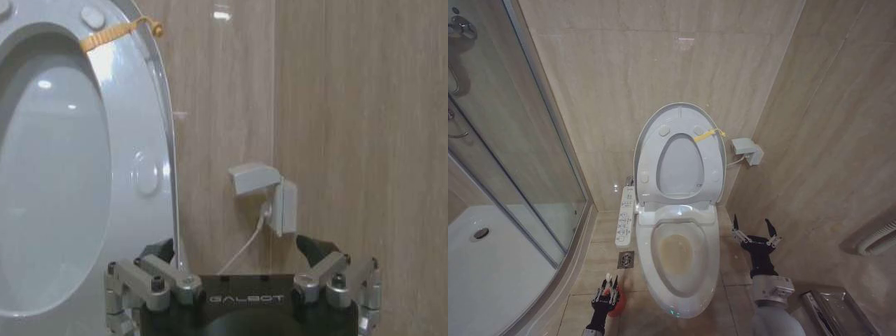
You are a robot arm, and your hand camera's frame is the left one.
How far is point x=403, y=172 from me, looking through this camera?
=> I'd say 41 centimetres.
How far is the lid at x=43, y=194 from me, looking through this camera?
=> I'd say 39 centimetres.
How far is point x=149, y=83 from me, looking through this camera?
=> I'd say 39 centimetres.
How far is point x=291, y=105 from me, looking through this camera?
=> I'd say 74 centimetres.
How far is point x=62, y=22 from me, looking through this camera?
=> I'd say 40 centimetres.
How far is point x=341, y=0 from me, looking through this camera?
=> I'd say 54 centimetres.
